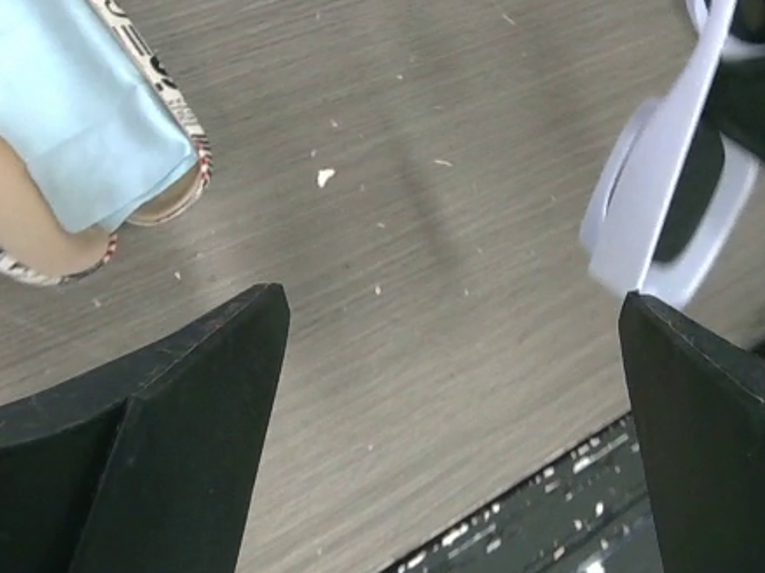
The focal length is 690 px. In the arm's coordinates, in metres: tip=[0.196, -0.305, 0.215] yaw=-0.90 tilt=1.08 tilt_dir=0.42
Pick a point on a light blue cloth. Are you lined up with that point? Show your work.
Light blue cloth: at (0, 16)
Spot straight below the gripper: (277, 310)
Gap right in the image ≈ -0.121 m
Gap up in the image ≈ 0.115 m
Image right, in the arm's axes = (cos(yaw), sin(yaw)) = (cos(-0.90), sin(-0.90)) = (0.622, -0.783)
Image up, in the arm's axes = (-sin(yaw), cos(yaw)) = (0.783, 0.622)
Move = gap right × image right + gap up × image up = -0.121 × (0.622, -0.783) + 0.115 × (0.783, 0.622) = (0.015, 0.166) m
New position = tip + move = (0.196, -0.305) + (0.015, 0.166) = (0.211, -0.139) m
Length of the move = √(0.015² + 0.166²) = 0.167 m
Lined up (within 0.02 m)? 0.167 ≥ 0.02, so no
